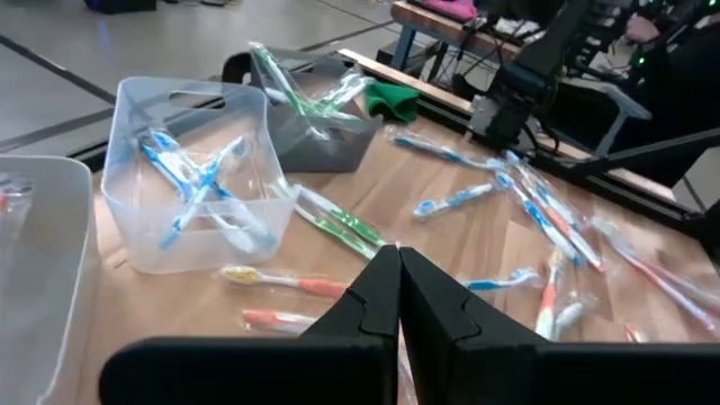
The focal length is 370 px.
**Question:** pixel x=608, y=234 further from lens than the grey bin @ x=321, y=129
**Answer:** yes

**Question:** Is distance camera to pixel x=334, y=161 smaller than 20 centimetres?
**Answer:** no

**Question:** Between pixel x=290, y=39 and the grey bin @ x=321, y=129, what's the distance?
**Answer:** 3379 millimetres

